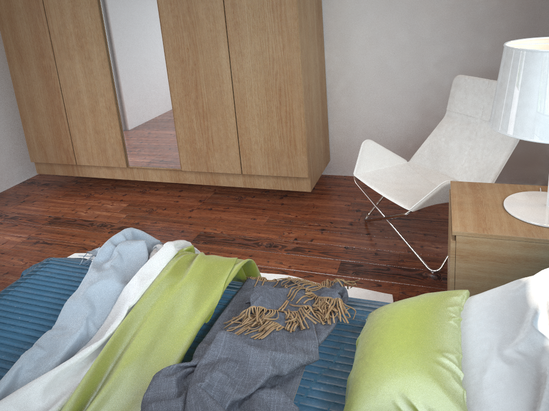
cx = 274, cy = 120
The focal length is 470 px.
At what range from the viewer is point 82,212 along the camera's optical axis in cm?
316

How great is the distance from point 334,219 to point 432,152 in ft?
2.26

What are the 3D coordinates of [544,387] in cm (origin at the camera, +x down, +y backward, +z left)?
(52, -92, -53)

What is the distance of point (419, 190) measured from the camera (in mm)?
2406

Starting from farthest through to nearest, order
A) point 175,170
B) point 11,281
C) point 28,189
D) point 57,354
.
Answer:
point 28,189, point 175,170, point 11,281, point 57,354

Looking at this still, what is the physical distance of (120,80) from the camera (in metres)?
3.11

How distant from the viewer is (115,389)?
1.21m

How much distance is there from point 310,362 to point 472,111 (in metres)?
1.76

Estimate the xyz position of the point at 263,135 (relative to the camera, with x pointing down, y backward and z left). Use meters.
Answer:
(0.09, -2.86, 0.07)

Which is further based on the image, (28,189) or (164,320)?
(28,189)

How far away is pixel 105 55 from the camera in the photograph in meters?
3.08

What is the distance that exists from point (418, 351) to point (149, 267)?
0.99 meters

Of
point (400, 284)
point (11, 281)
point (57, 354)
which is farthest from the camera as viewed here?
point (11, 281)

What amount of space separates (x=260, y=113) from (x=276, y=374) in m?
1.79

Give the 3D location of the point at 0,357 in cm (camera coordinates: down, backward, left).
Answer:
(74, -146, 86)

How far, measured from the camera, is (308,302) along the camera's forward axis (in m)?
1.50

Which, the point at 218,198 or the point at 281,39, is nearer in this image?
the point at 281,39

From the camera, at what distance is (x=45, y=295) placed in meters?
1.76

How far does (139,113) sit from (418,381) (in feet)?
8.27

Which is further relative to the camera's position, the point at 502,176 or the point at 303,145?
the point at 502,176

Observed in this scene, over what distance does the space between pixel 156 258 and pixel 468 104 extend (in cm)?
181

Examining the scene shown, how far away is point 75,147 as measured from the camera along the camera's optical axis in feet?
11.1

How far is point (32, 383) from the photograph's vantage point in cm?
122
